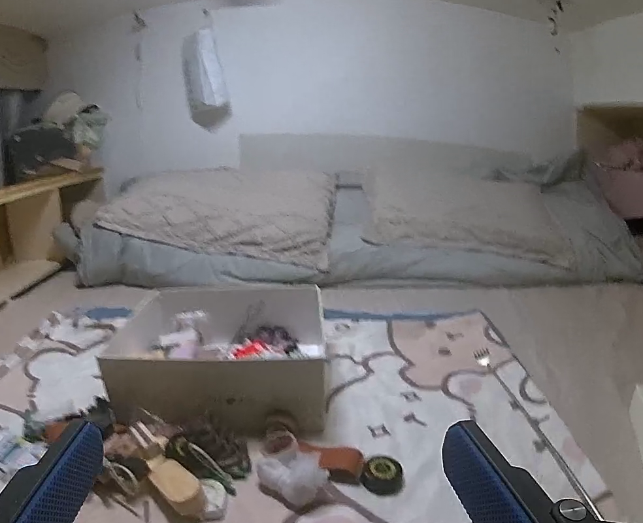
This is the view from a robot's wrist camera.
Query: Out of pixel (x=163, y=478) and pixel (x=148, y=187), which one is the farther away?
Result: pixel (x=148, y=187)
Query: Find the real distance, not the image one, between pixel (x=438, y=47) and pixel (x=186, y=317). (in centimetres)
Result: 131.9
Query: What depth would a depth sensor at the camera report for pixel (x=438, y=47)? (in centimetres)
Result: 133.9
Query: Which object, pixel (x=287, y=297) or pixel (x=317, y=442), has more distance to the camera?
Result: pixel (x=287, y=297)
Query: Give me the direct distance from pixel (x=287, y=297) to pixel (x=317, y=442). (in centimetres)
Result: 29.7
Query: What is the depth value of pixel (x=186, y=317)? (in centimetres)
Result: 70.7
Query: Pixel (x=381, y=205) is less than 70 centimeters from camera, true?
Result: no
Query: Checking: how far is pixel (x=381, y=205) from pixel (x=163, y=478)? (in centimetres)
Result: 99.6
